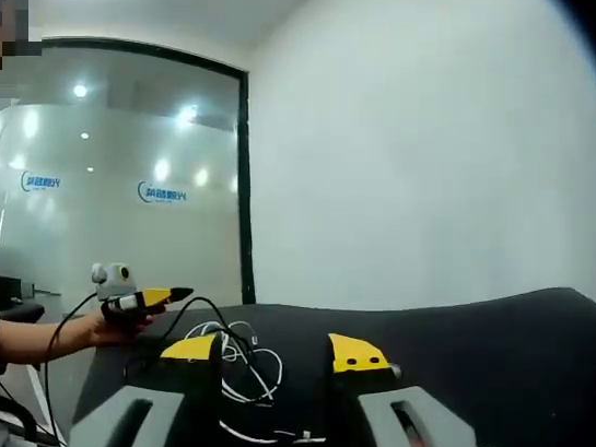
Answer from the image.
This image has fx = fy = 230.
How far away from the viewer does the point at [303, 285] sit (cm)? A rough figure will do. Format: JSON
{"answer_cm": 89}
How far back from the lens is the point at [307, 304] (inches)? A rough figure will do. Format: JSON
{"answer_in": 34}
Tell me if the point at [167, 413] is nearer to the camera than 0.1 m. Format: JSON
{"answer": true}
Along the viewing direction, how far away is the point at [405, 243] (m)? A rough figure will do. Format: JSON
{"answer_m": 0.60}
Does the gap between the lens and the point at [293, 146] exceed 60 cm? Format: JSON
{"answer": true}
